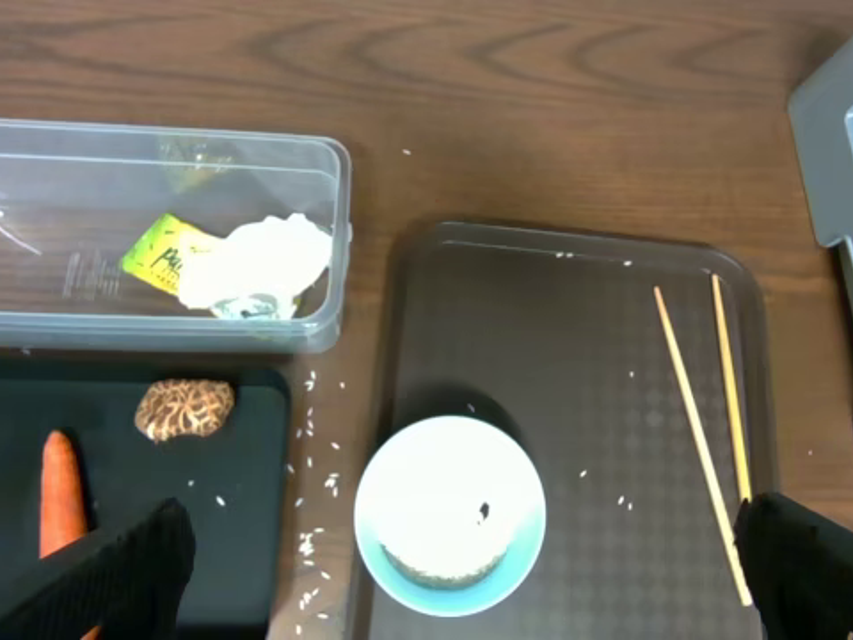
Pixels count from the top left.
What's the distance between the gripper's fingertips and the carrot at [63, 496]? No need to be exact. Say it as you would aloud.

Three hundred eighty-three millimetres.

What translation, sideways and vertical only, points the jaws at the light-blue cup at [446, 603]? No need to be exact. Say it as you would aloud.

Left thirteen millimetres, then down two hundred forty-four millimetres.

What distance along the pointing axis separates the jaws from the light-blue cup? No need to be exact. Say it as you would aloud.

One hundred seventy-three millimetres.

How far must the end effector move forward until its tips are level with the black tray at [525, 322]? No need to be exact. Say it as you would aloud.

Three hundred thirty-five millimetres.

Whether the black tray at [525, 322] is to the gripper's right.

Yes.

